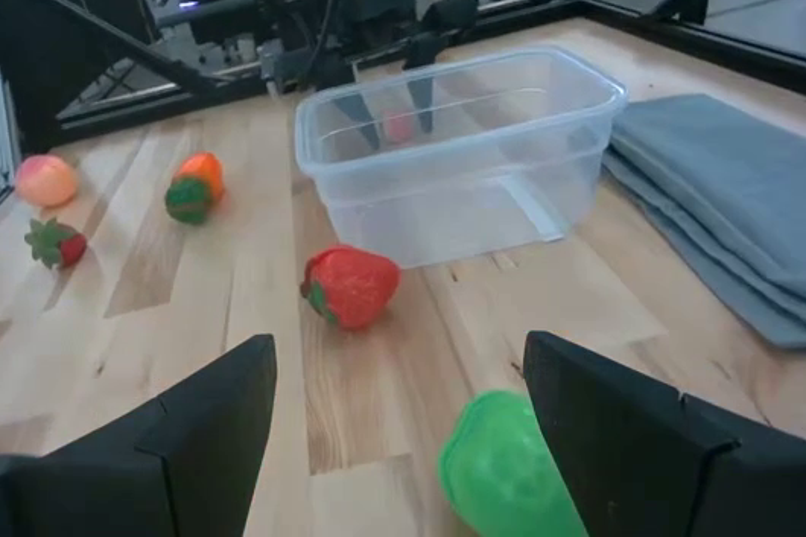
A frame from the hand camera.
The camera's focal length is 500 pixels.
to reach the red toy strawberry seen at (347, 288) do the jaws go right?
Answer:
No
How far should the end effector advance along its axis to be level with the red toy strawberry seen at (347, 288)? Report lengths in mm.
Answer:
136 mm
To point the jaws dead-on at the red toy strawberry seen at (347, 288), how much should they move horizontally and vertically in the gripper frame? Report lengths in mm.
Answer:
Left 14 mm and down 43 mm
